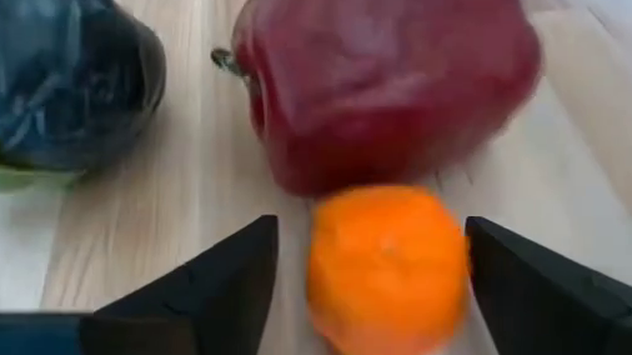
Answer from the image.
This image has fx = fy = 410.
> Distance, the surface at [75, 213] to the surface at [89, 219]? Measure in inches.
0.2 inches
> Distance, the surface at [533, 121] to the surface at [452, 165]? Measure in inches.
1.5 inches
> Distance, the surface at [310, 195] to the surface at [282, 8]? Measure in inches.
2.0 inches
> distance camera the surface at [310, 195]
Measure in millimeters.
116 millimeters
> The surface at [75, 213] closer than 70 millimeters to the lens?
No
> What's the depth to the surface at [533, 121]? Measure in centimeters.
14.1 centimeters
